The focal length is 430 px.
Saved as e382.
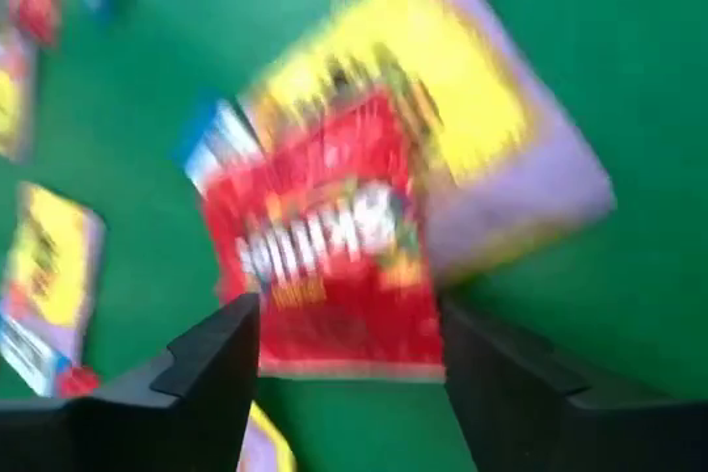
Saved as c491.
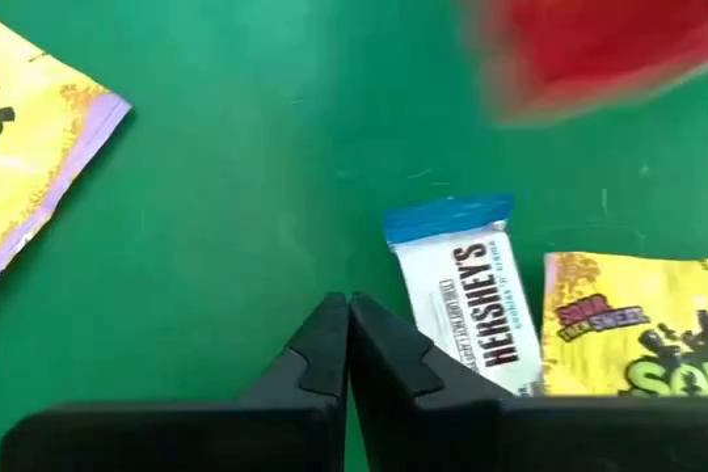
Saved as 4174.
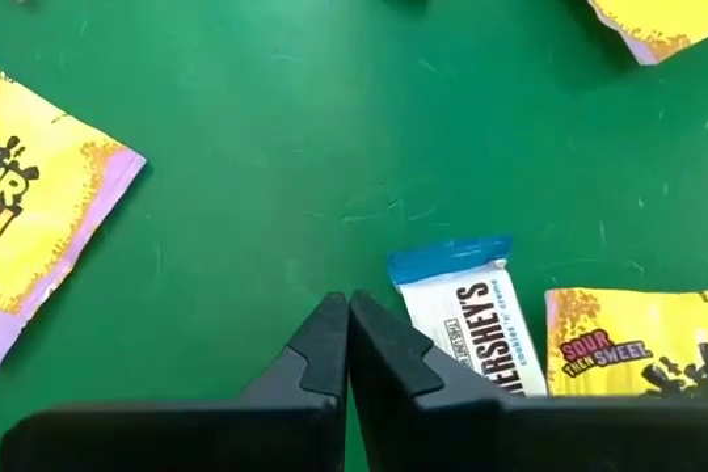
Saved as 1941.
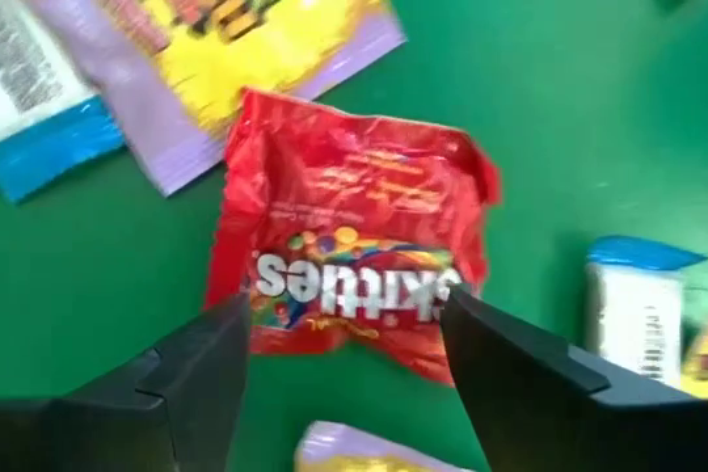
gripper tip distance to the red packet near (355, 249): 16 millimetres
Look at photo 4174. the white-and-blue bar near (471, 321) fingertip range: 34 millimetres
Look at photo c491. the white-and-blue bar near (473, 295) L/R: right
